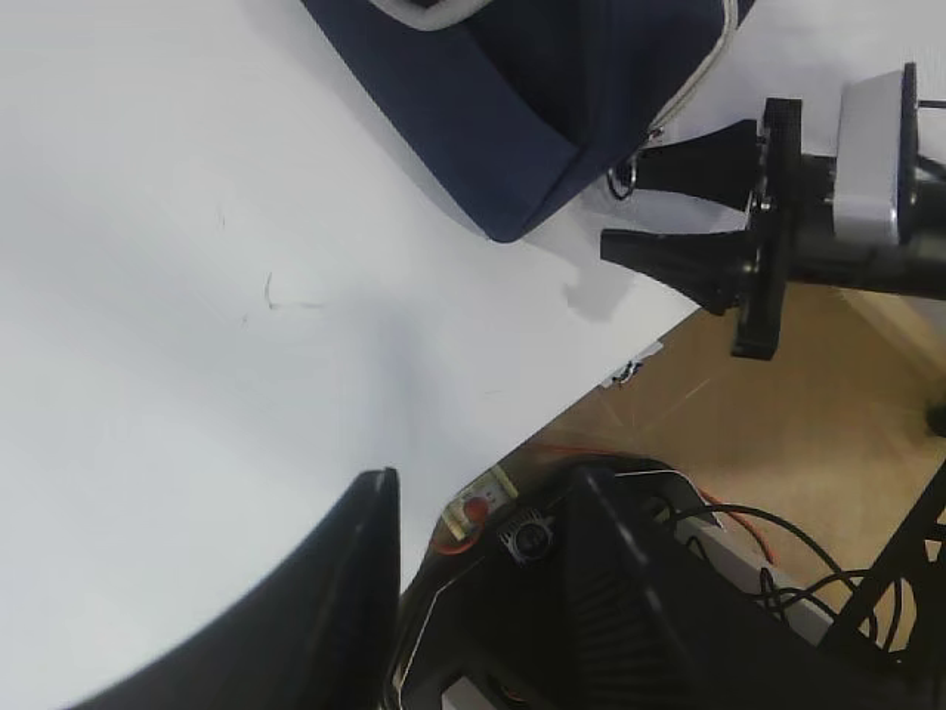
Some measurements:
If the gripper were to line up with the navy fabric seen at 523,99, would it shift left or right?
Right.

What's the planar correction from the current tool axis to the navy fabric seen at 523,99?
Right 1.9 centimetres / up 5.2 centimetres.

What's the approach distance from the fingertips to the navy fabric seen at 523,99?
Approximately 24.9 centimetres.

